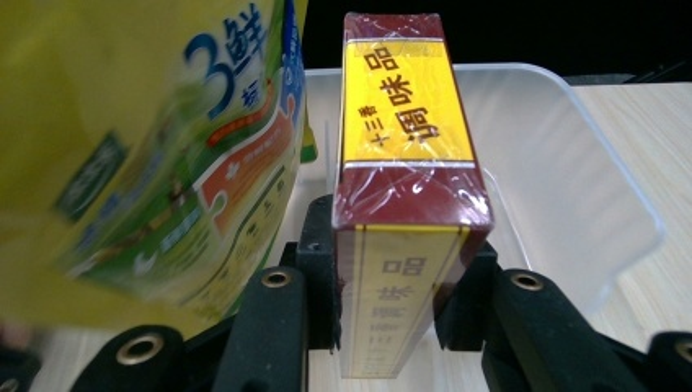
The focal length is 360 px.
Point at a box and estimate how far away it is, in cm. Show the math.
Location: (403, 188)
Endpoints: (333, 196), (488, 196)
Size in the image = 488 - 333 = 155 px
Actual size ~ 2.4 cm
Distance = focal length * actual size / size in the image = 360 * 2.4 / 155 = 5.6 cm
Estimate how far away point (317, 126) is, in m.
0.246
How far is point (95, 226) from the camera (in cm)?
7.9
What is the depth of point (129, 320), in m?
0.105
